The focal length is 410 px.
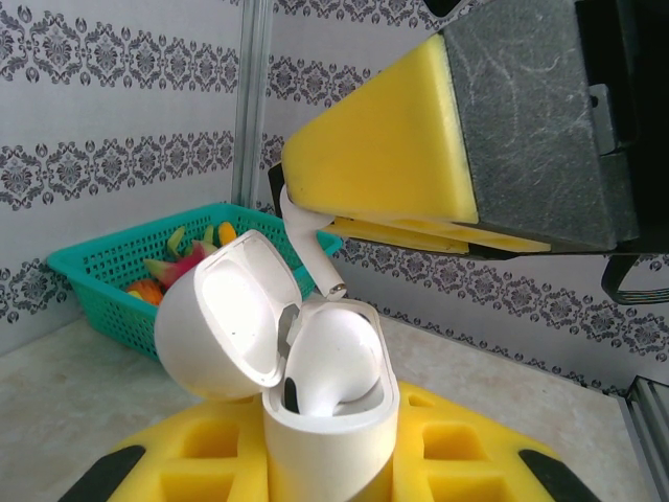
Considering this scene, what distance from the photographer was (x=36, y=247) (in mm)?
480

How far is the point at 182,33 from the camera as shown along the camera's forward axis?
23.03 inches

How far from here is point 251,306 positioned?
0.229ft

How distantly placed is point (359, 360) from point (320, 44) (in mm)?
711

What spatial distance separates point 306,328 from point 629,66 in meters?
0.092

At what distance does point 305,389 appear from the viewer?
2.40 inches

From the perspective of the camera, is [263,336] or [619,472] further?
[619,472]

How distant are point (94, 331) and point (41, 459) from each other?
7.86 inches

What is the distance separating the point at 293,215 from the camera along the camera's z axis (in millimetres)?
97

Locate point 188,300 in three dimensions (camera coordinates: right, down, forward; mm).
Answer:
(-18, 6, 55)

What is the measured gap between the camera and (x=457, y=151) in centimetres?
7.5

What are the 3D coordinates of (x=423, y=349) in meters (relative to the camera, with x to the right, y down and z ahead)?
(0.144, 0.142, 0.613)

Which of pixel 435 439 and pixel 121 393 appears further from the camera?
pixel 121 393

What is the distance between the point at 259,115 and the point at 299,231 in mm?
708

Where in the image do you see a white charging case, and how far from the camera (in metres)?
[332,434], 0.054 metres

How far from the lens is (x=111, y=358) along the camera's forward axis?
499 mm

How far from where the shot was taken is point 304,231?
9.7cm

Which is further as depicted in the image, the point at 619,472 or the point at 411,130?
the point at 619,472
